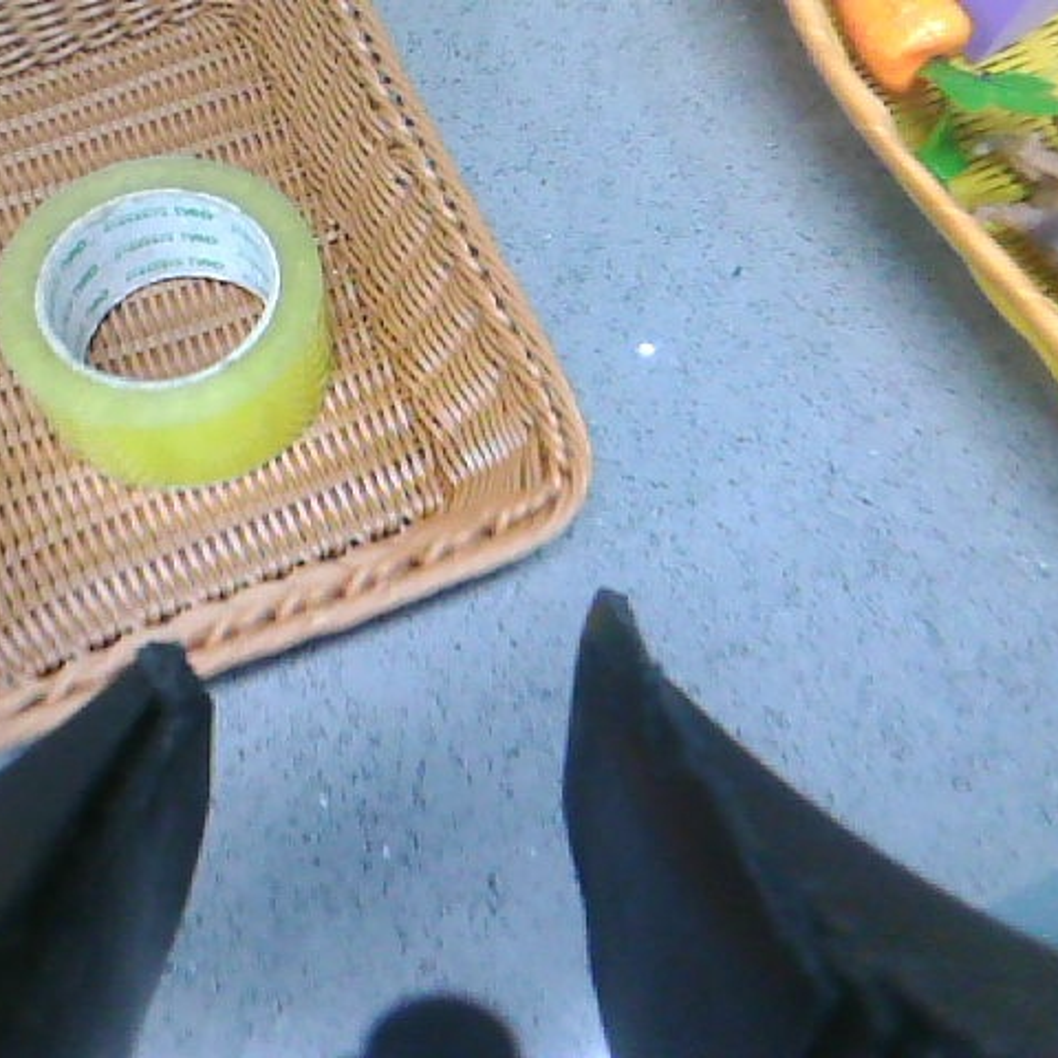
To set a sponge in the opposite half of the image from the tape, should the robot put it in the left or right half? right
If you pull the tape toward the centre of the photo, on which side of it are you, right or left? right
